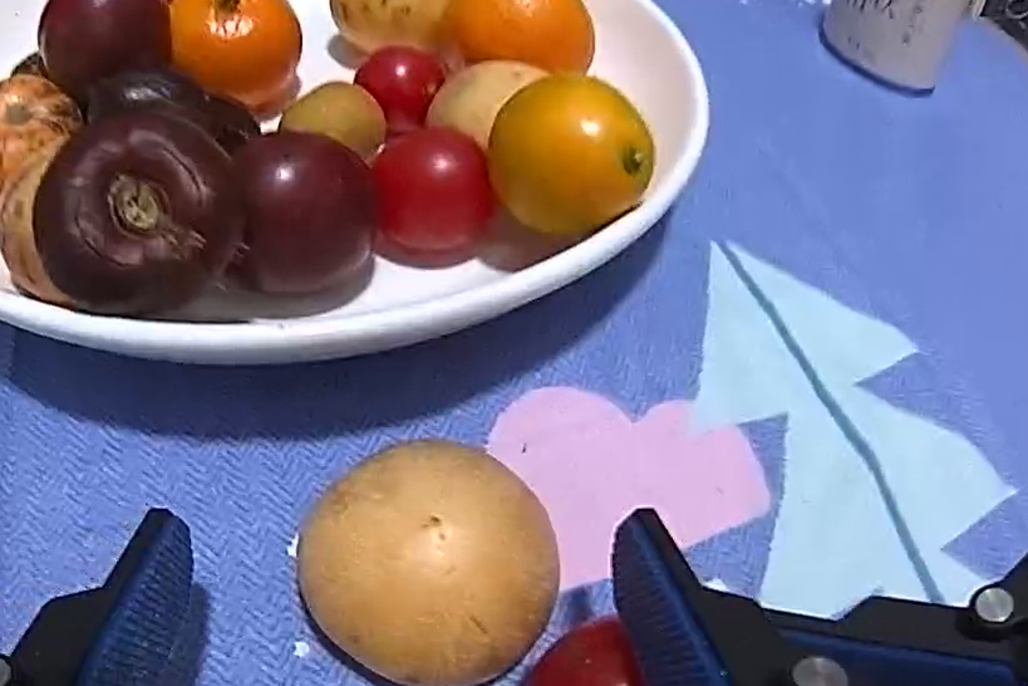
> How wide is the smooth tan round fruit at [428, 554] where the fingers would close on it? Reply in plain English.
Maybe 4.4cm.
> Depth of the smooth tan round fruit at [428, 554] from the viewer? Reply in plain English.
The camera is 11.8cm from the smooth tan round fruit at [428, 554].
> Depth of the dark fruit at [310, 196] from the viewer? Reply in plain English.
15.9cm or so.
